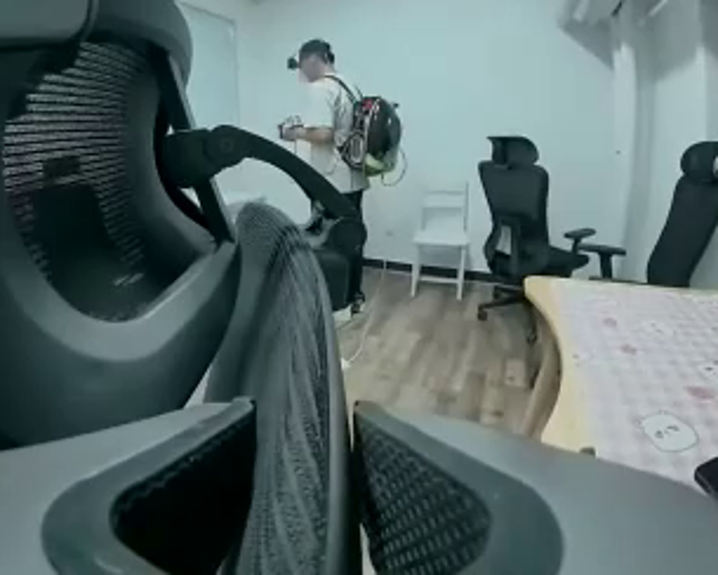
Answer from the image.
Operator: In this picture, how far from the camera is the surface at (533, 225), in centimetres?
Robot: 192.7 cm.
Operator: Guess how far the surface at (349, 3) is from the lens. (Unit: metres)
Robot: 2.453 m.
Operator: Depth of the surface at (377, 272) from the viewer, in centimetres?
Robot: 315.1 cm.
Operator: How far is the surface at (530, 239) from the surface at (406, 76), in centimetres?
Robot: 161.7 cm.
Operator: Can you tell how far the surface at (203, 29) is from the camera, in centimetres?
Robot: 233.8 cm.
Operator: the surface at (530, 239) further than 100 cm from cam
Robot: Yes.
